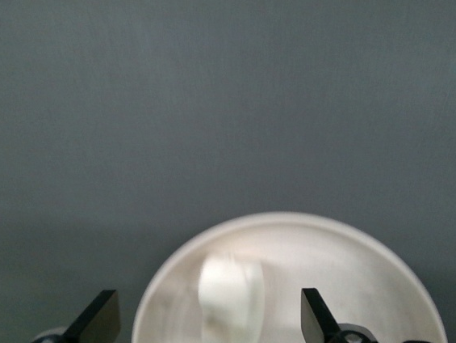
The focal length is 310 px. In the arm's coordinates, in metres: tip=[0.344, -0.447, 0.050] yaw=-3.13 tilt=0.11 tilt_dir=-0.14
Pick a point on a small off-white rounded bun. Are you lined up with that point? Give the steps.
Small off-white rounded bun: at (230, 298)
Where the gripper would land: (222, 280)
Gap right in the picture ≈ 0.005 m
Gap up in the picture ≈ -0.013 m
Picture right, in the arm's axes = (cos(yaw), sin(yaw)) = (cos(-3.13), sin(-3.13)) = (-1.000, -0.012)
Picture up, in the arm's axes = (-sin(yaw), cos(yaw)) = (0.012, -1.000)
Move = gap right × picture right + gap up × picture up = 0.005 × (-1.000, -0.012) + (-0.013) × (0.012, -1.000) = (-0.005, 0.013) m
Goal = tip + move = (0.344, -0.447) + (-0.005, 0.013) = (0.339, -0.434) m
Distance to move = √((-0.005)² + 0.013²) = 0.014 m
Lined up (within 0.02 m)? 0.014 < 0.02, so yes
